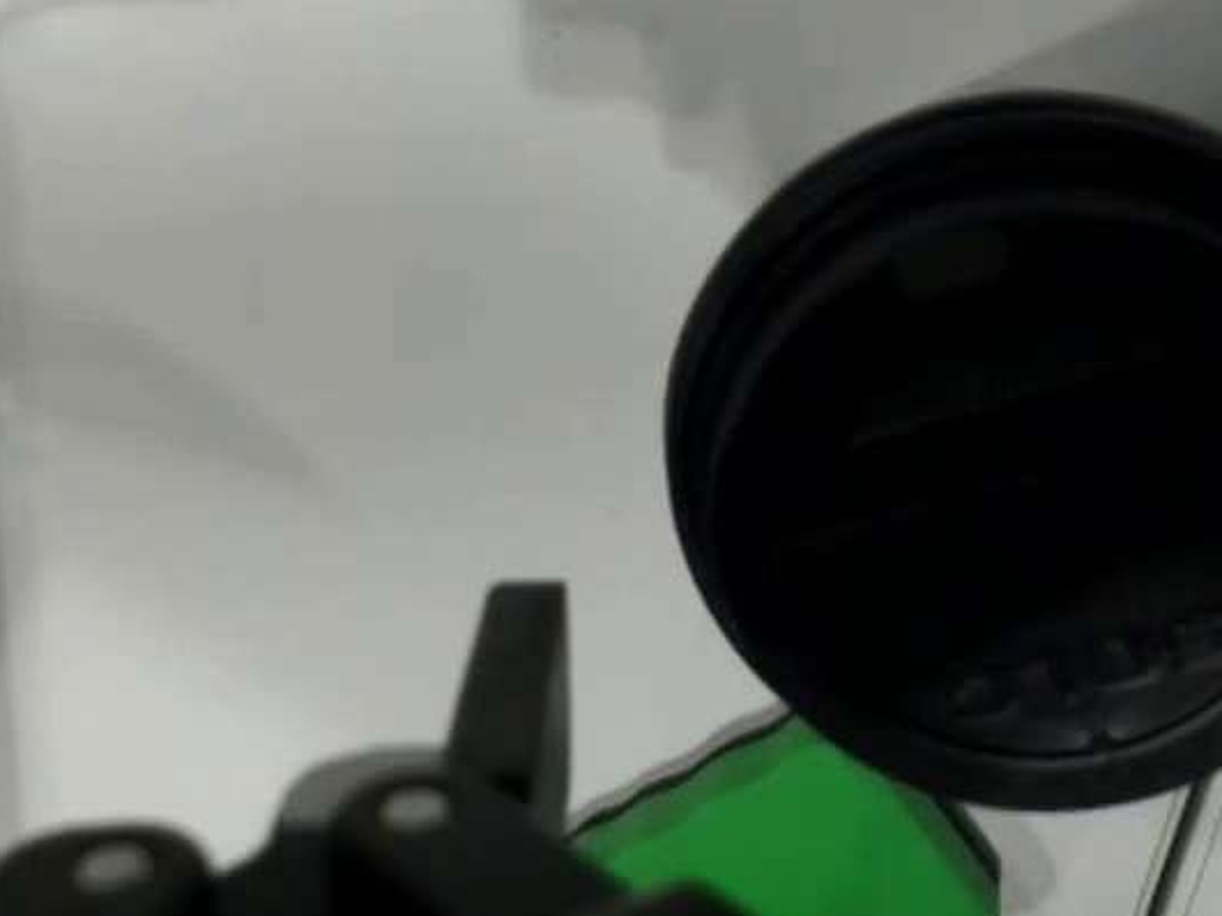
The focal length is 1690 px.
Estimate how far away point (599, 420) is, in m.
0.285
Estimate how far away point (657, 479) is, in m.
0.288
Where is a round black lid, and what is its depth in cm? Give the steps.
Position in the image: (1041, 380)
Opposite edges: (1042, 95), (1042, 806)
Size in pixels = 806 - 95 = 711 px
Real size ≈ 7.5 cm
Depth = focal length · real size / size in pixels = 1690 · 7.5 / 711 = 17.8 cm
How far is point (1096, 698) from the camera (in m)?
0.176
